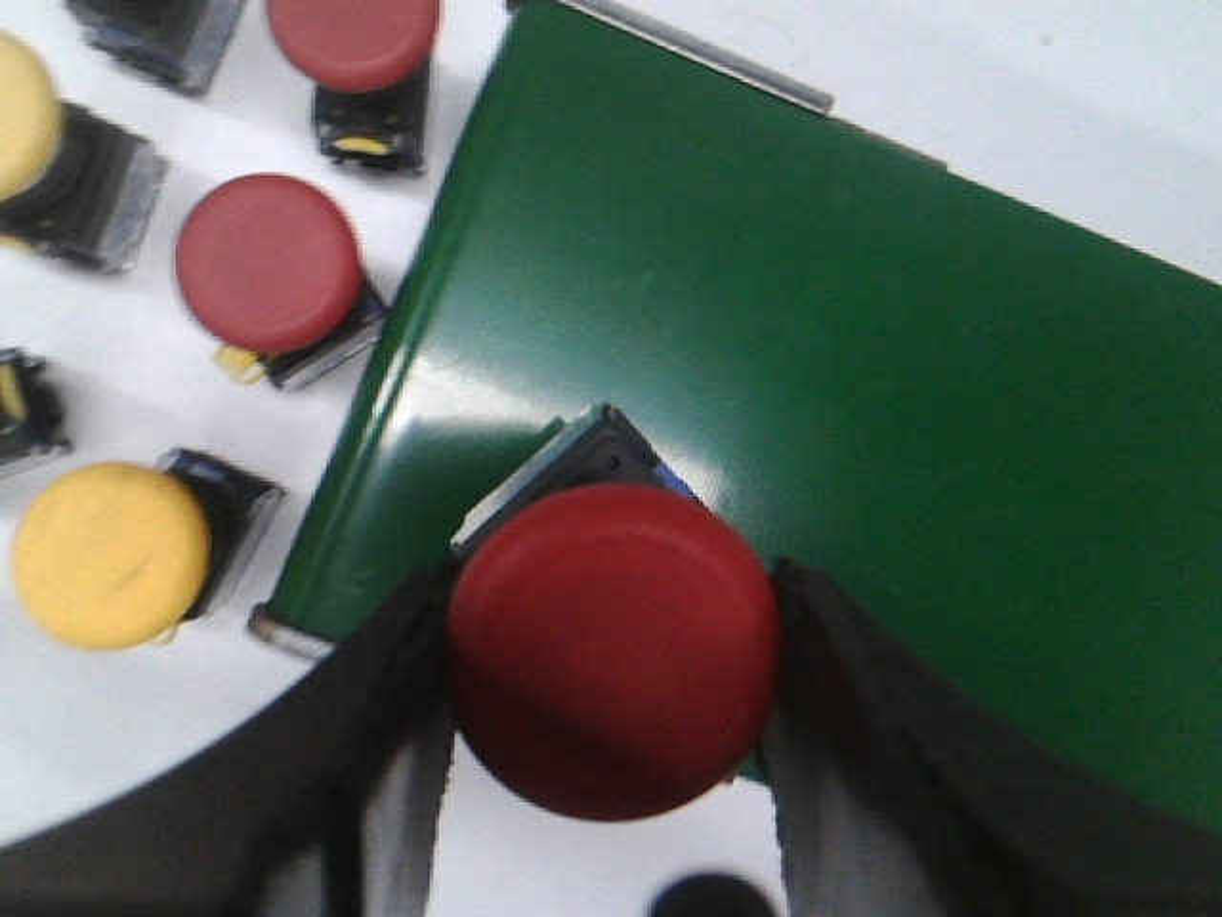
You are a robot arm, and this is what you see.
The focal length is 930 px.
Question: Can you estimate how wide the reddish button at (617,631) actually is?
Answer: Approx. 3.8 centimeters.

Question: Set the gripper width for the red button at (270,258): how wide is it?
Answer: Approx. 3.8 centimeters.

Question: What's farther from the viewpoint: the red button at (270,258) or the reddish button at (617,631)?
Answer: The red button.

